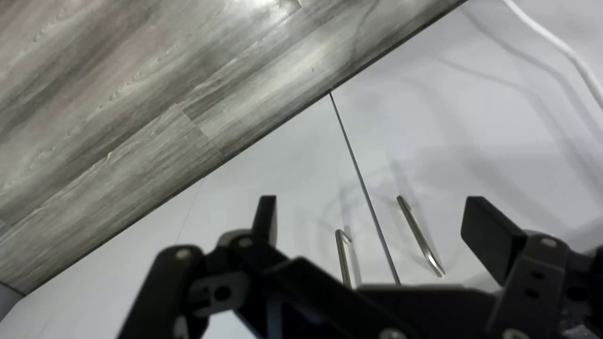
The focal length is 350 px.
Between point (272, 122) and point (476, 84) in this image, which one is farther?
point (272, 122)

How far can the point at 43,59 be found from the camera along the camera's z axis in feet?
2.481

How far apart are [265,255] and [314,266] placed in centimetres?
1.9

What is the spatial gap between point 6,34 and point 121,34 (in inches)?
9.30

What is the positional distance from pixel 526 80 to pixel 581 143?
0.151 metres

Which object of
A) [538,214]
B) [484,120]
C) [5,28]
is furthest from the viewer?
[5,28]

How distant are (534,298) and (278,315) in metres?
0.065

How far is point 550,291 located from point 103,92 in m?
0.909

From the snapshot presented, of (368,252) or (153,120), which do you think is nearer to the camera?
(368,252)

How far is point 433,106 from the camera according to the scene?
545mm

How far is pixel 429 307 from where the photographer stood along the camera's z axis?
0.291 ft

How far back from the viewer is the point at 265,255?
10.8cm

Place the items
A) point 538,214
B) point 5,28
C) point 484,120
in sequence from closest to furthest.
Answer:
point 538,214
point 484,120
point 5,28

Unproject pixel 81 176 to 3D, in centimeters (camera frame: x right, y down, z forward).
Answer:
(-58.0, 1.4, 90.0)

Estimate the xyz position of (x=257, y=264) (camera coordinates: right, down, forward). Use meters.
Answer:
(-0.014, 0.028, 0.103)

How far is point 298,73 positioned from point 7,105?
67.8 centimetres

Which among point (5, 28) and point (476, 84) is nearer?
point (476, 84)

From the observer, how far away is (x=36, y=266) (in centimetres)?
104.7

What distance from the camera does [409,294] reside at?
94mm

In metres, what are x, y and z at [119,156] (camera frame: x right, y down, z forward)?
(-0.470, -0.038, 0.879)

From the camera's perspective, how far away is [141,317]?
0.273ft

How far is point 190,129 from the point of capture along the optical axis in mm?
857

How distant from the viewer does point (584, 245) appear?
274 millimetres
